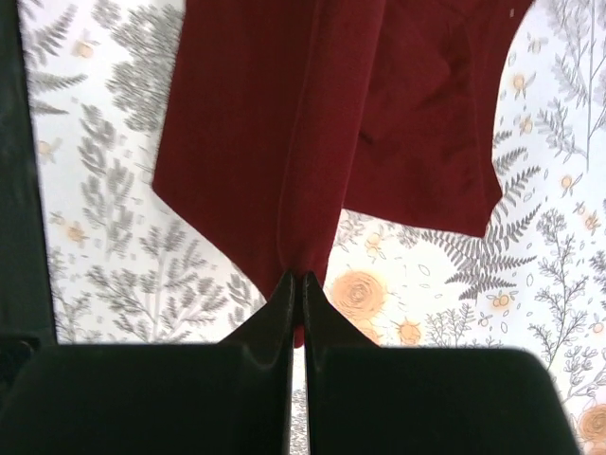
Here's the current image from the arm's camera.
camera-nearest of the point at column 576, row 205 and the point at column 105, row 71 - the point at column 105, row 71
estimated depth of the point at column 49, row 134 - 257 mm
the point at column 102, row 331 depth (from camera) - 289 mm
